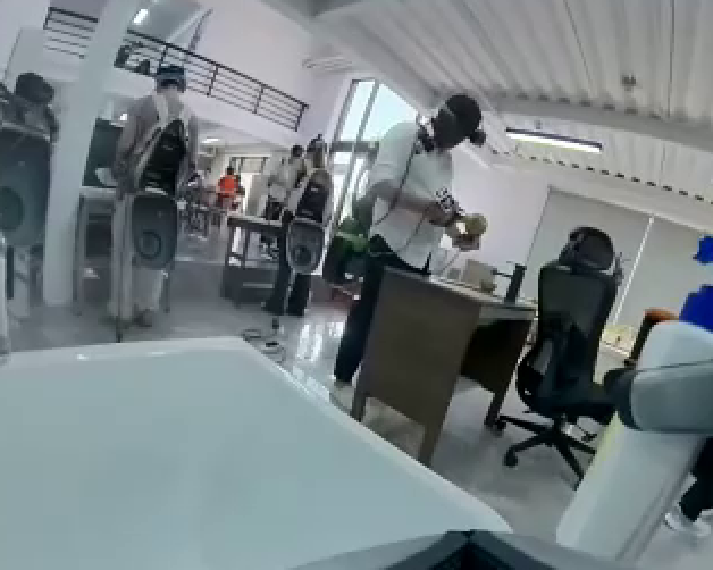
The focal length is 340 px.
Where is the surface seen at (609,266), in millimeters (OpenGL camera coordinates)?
(1010, 120, -1167)

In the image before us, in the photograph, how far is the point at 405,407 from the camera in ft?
4.390

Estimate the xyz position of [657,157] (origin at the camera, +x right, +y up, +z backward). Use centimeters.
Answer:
(328.7, 170.8, -299.5)

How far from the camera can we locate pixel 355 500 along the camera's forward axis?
0.464 meters

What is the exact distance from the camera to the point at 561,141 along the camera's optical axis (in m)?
3.244

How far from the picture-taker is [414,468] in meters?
0.425

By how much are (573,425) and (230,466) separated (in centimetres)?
168.3

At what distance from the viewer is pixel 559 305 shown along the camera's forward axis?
1391 mm

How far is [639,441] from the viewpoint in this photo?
0.353 feet

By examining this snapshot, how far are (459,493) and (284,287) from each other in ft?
9.556

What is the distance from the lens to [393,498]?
16.74 inches

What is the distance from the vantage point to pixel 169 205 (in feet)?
7.000

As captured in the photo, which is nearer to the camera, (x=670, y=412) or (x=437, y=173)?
(x=670, y=412)

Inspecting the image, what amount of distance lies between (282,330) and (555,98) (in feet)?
11.482

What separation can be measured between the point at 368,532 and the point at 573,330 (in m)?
1.304

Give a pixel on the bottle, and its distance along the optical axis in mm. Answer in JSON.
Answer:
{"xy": [646, 450], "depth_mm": 105}

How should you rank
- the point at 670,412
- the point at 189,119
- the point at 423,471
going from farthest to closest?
1. the point at 189,119
2. the point at 423,471
3. the point at 670,412

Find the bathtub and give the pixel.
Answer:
(51, 468)

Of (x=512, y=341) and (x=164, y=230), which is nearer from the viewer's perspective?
(x=512, y=341)
